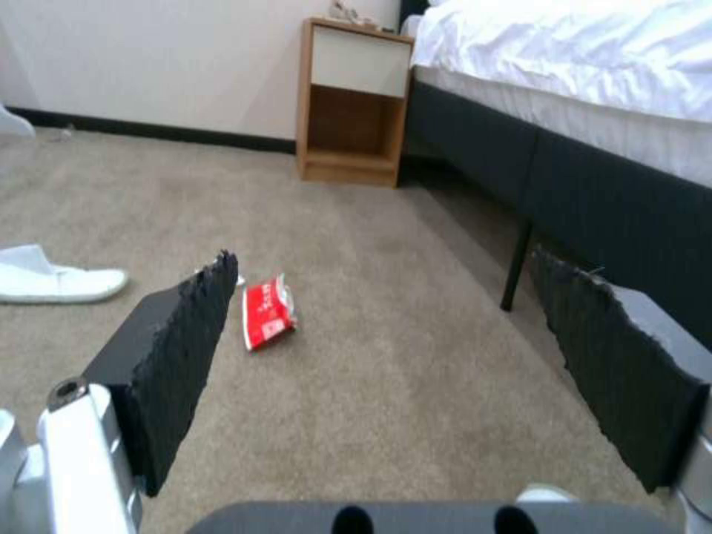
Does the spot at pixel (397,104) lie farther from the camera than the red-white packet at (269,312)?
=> Yes.
